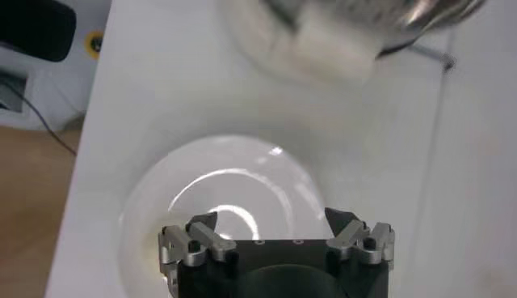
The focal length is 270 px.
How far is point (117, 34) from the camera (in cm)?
36.4
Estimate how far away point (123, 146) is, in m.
0.368
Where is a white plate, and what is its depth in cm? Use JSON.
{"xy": [232, 175], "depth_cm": 40.3}
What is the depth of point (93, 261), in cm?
36.2
